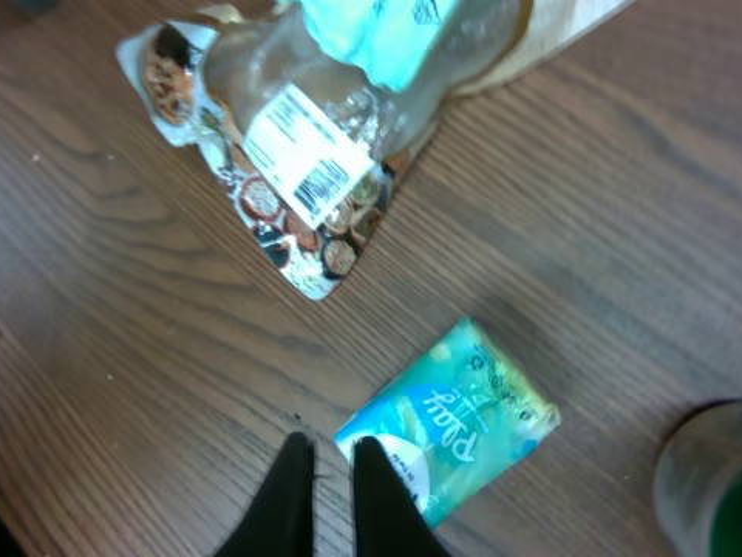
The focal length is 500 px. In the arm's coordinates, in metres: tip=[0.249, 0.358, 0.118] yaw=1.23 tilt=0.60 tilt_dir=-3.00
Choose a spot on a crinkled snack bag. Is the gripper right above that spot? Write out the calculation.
Crinkled snack bag: pixel (308, 172)
Going straight down, the gripper lands at: (429, 394)
Error right in the image ~ -0.049 m
Error up in the image ~ 0.090 m
Image right, in the arm's axes = (cos(yaw), sin(yaw)) = (cos(1.23), sin(1.23)) = (0.334, 0.942)
Image up, in the arm's axes = (-sin(yaw), cos(yaw)) = (-0.942, 0.334)
Move = error right * image right + error up * image up = -0.049 * (0.334, 0.942) + 0.090 * (-0.942, 0.334) = (-0.101, -0.016) m
New position = tip + move = (0.249, 0.358) + (-0.101, -0.016) = (0.148, 0.342) m
Distance to move = sqrt((-0.101)**2 + (-0.016)**2) = 0.102 m
Lined up (within 0.02 m)? 0.102 >= 0.02, so no
